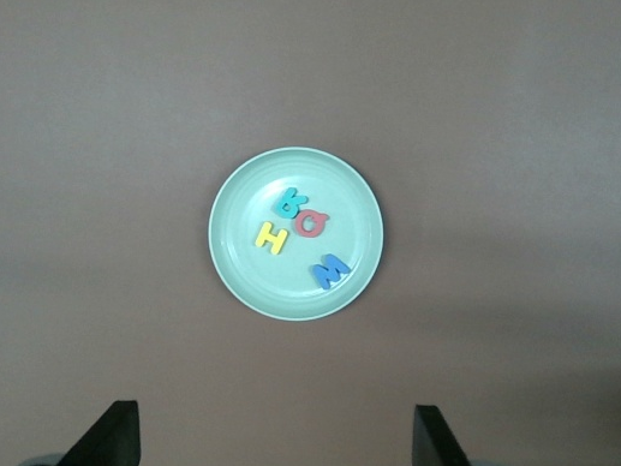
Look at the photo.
Question: How far to go forward till I'm level with the mint green plate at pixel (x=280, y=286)?
[A] 40 cm
[B] 82 cm
Answer: [A] 40 cm

